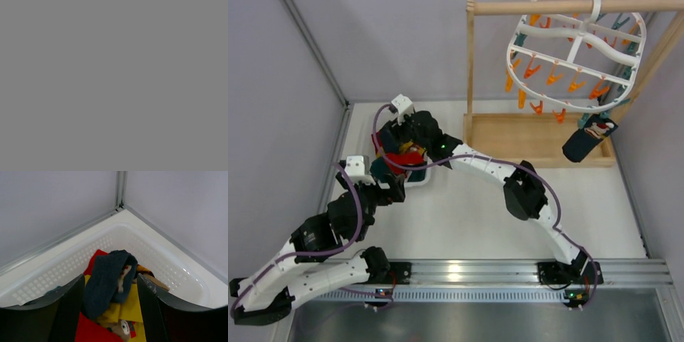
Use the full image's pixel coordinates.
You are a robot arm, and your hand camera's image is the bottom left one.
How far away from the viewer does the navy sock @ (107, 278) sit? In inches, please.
approximately 10.4 in
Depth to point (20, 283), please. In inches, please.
approximately 10.1 in
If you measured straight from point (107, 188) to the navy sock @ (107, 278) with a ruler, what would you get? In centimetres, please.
approximately 38.9 cm
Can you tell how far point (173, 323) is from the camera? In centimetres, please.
approximately 6.3 cm
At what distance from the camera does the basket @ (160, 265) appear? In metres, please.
approximately 0.326 m
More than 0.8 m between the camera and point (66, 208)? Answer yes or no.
no
